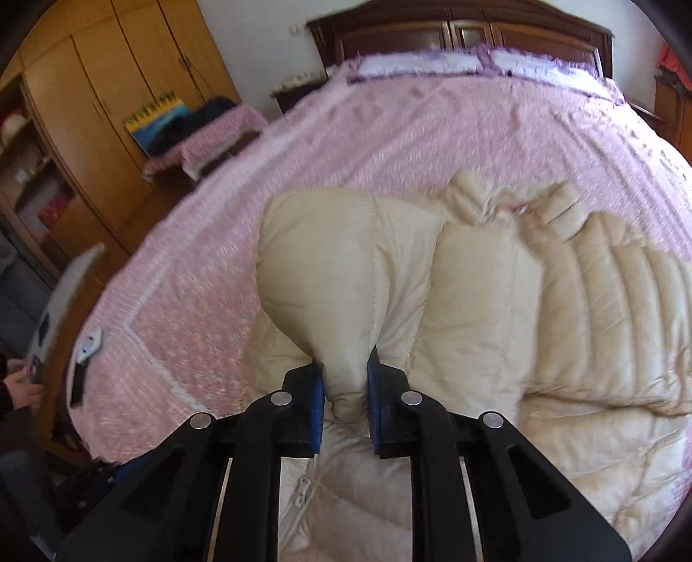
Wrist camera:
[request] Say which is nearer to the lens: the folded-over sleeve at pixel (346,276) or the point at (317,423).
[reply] The point at (317,423) is nearer the lens.
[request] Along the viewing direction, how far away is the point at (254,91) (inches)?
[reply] The camera is 70.7 in from the point at (254,91).
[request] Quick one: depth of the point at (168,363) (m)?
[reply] Its depth is about 0.277 m.
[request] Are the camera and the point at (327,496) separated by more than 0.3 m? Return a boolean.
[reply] false
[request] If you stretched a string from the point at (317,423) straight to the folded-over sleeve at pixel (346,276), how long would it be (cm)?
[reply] 5.5 cm or so.
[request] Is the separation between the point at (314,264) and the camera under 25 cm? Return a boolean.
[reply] true
